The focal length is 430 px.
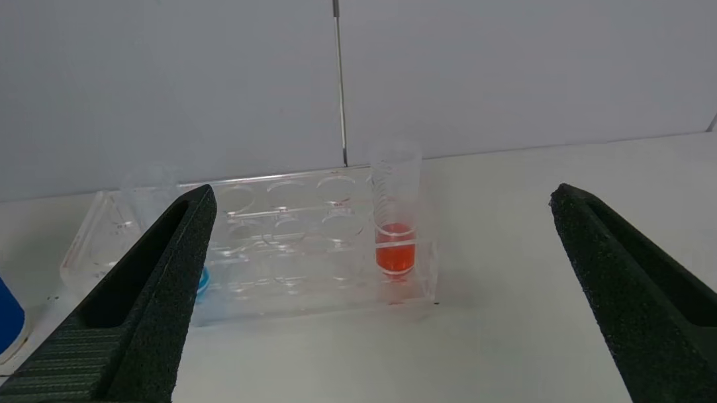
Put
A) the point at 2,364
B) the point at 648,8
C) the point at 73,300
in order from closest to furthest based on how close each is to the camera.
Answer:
1. the point at 2,364
2. the point at 73,300
3. the point at 648,8

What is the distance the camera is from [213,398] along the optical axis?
0.914 feet

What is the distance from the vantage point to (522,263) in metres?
0.357

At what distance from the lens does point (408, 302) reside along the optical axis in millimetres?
333

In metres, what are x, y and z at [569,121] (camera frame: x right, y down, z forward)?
(0.221, -0.084, 0.454)

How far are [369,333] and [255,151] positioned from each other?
0.218 metres

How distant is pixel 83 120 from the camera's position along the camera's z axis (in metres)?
0.383

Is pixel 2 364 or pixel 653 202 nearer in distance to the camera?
pixel 2 364

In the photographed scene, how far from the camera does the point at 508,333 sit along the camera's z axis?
1.016 feet

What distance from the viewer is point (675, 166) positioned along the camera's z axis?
1.437 ft

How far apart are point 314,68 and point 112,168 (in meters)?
0.228

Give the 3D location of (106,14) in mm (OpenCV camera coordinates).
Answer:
(-196, -145, 328)

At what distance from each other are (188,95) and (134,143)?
0.256 feet

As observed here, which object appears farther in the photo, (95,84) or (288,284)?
(95,84)

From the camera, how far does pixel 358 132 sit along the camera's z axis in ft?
1.408

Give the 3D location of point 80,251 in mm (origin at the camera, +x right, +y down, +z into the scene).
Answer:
(-199, 36, 298)

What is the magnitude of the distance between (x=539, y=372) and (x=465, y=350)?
0.050 m

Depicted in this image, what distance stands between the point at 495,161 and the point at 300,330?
0.877 feet

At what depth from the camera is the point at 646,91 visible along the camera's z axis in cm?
44.0

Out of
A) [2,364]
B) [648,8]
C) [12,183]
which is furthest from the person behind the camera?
[12,183]

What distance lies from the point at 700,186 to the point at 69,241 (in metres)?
0.608

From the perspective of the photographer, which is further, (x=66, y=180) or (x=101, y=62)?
(x=66, y=180)

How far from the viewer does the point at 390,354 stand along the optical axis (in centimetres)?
30.0
